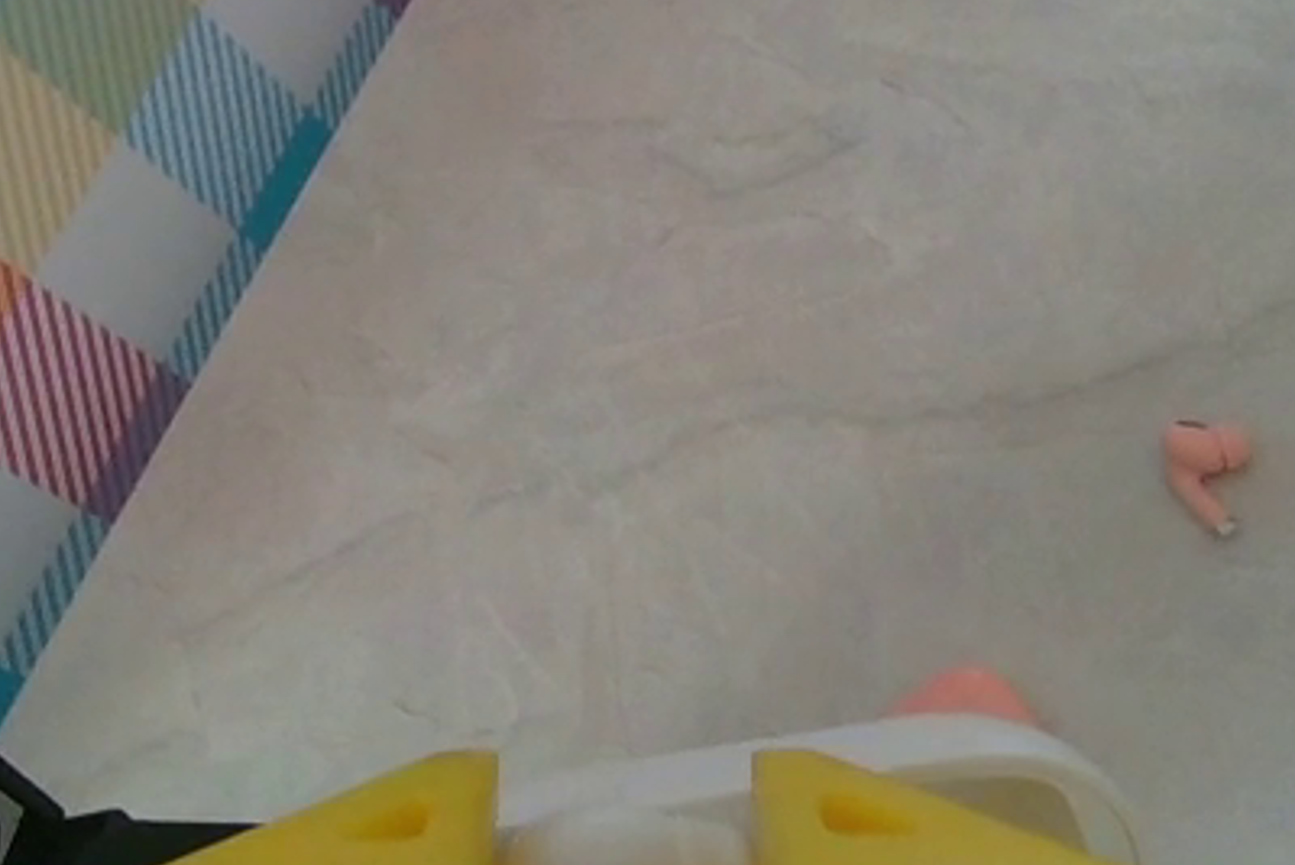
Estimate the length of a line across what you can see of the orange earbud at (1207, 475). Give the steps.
True size: about 2.8 cm
Opposite edges: (1207, 422), (1207, 526)
Apparent size = 526 - 422 = 104 px
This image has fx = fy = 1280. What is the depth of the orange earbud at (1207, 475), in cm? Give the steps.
Depth = focal length * true size / apparent size = 1280 * 2.8 / 104 = 34.5 cm
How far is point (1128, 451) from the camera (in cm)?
36.3
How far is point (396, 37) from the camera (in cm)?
71.2
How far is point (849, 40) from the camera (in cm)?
51.2
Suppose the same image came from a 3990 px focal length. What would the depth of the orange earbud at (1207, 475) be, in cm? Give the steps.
Depth = focal length * true size / apparent size = 3990 * 2.8 / 104 = 107.4 cm
